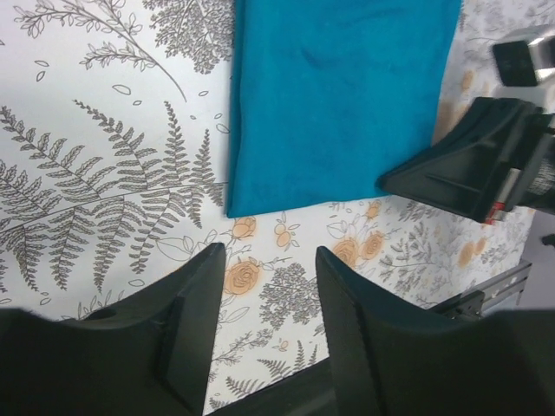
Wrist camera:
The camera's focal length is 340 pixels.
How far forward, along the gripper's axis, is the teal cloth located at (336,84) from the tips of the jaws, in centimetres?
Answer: 13.6
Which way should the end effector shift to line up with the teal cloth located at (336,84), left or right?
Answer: right
